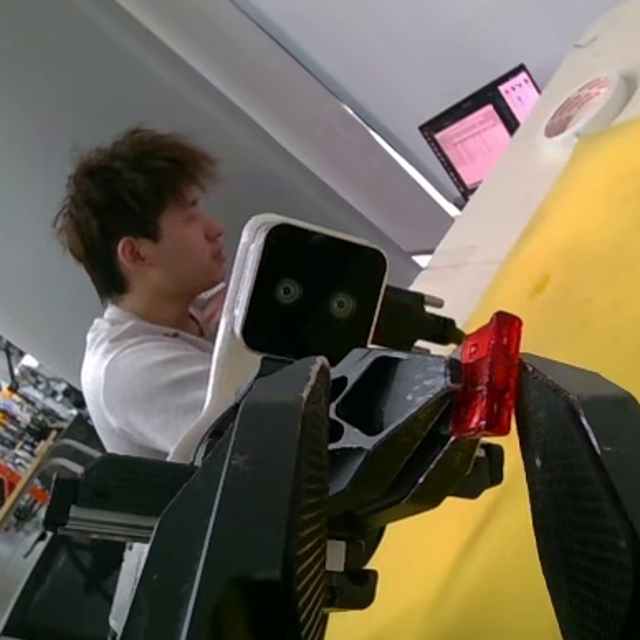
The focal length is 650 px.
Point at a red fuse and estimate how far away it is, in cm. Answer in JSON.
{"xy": [487, 372], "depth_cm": 9.9}
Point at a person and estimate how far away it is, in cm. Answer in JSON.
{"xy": [154, 308], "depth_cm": 91.0}
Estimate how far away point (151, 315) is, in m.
0.91
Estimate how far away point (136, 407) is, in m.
0.84
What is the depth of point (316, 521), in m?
0.07
